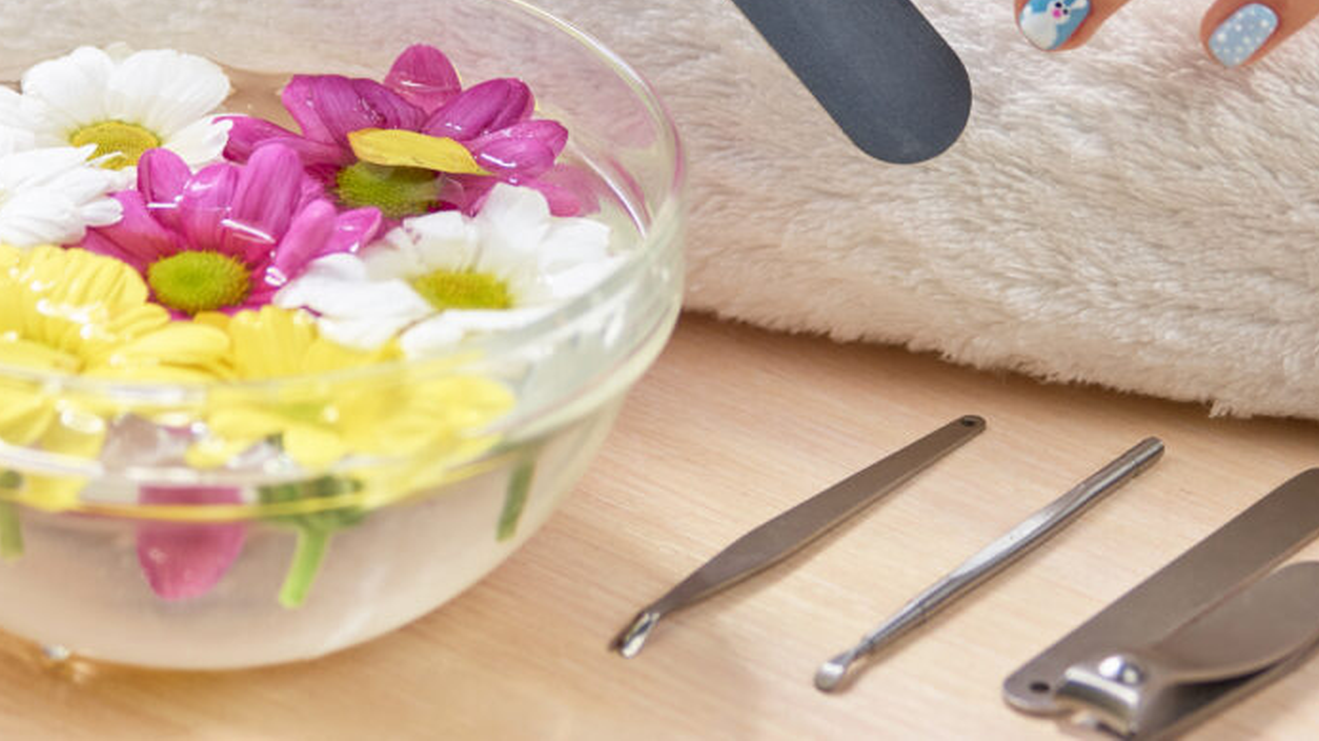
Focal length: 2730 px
Of the pair the transparent glass bowl located at (x=134, y=501) and the manicure tool located at (x=799, y=528), the one farther out is the manicure tool.
